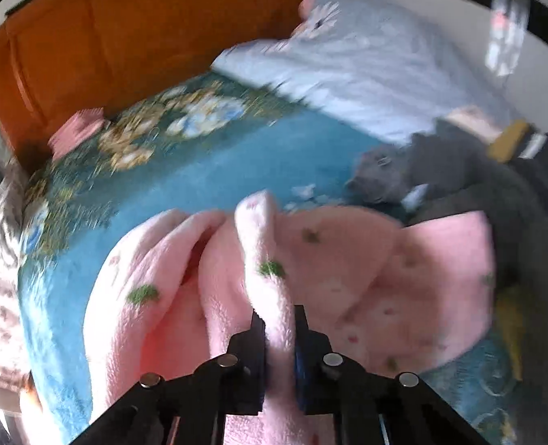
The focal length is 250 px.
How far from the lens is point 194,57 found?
73.6 centimetres

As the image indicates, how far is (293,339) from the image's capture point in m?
0.093

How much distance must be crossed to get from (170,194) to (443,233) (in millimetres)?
391

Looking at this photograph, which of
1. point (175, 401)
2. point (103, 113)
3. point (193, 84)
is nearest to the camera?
point (175, 401)

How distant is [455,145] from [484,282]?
160mm

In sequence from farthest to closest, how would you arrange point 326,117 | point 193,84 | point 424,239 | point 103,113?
point 193,84
point 103,113
point 326,117
point 424,239

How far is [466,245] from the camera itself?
190 mm

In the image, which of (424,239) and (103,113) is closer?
(424,239)

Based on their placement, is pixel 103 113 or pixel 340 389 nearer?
pixel 340 389

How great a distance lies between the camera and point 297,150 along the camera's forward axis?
0.446m

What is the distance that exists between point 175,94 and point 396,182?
2.386ft

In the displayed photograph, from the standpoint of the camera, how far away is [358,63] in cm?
57.9

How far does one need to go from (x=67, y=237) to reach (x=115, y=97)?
1.821ft

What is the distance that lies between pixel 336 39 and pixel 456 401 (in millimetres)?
958

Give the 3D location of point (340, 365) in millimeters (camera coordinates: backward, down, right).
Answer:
(-70, 47, 22)

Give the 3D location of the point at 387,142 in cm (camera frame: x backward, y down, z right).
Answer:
(-45.2, -16.8, 23.0)

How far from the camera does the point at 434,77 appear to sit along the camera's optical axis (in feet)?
1.705

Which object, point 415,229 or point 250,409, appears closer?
point 250,409

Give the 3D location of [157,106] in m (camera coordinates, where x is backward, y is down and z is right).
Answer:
(-0.658, -0.373, -0.361)

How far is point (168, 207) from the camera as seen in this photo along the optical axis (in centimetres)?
36.8

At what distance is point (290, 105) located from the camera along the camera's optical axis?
0.578 meters

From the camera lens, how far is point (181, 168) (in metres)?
0.435

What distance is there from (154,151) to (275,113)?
28.8cm
